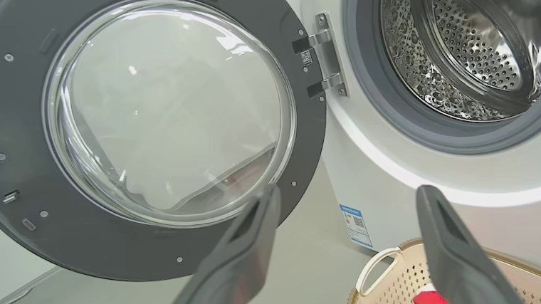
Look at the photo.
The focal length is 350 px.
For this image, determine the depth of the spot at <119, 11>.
0.430 m
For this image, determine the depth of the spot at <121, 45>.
0.433 m
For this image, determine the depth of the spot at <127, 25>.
0.432 m
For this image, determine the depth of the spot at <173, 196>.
0.478 m
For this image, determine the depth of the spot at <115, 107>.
0.439 m
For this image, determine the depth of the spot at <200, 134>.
0.484 m
